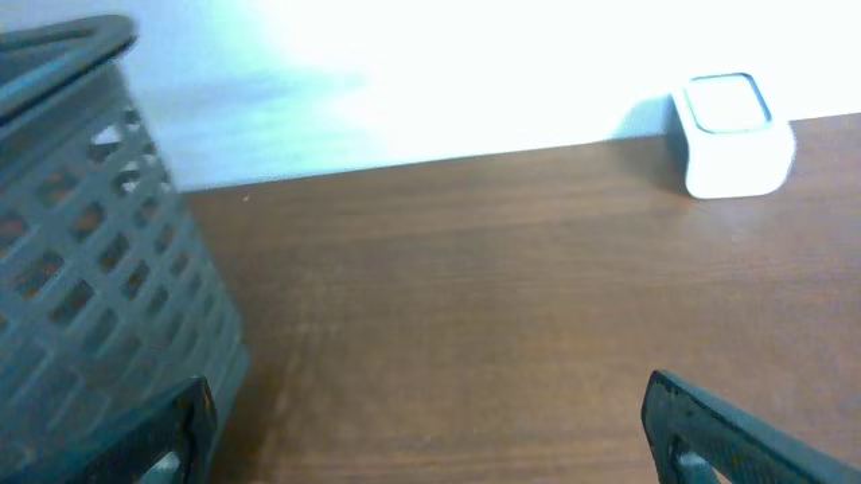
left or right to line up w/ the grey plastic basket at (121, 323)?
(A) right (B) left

B

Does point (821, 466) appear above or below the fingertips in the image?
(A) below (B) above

A

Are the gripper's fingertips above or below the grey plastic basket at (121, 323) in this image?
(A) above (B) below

B

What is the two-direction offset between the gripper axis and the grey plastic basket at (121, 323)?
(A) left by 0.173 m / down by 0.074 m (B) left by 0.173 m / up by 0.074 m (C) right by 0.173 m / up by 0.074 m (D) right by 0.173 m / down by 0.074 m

A

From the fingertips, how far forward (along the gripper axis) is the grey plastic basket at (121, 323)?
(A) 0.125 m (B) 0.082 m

A

